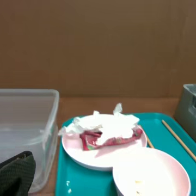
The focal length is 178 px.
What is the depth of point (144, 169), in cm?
32.9
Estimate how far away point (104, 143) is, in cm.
36.0
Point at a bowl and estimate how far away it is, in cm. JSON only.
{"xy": [151, 173], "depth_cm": 32.5}
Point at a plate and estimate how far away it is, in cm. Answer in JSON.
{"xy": [103, 157], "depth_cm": 36.2}
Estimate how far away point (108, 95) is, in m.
0.654
